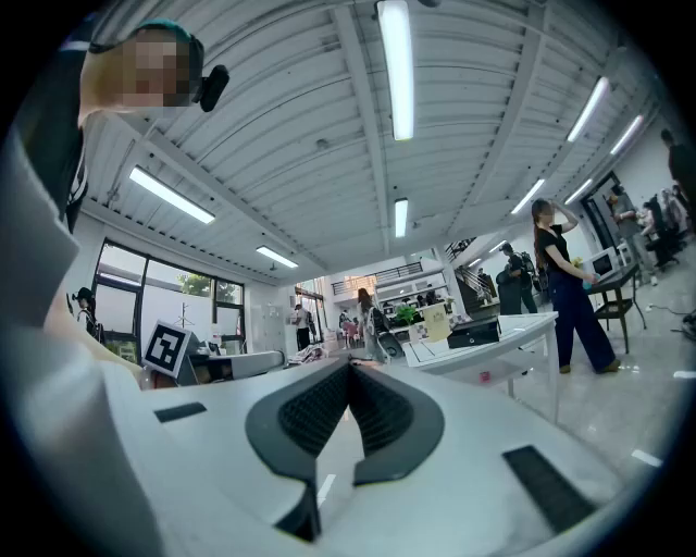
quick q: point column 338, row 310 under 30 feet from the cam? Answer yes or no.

yes

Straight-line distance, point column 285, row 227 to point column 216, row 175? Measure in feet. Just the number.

5.0

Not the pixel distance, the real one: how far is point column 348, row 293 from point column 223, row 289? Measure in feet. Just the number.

12.2

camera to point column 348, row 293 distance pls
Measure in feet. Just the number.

17.6

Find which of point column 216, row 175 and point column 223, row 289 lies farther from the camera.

point column 223, row 289

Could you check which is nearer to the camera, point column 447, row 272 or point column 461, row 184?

point column 461, row 184

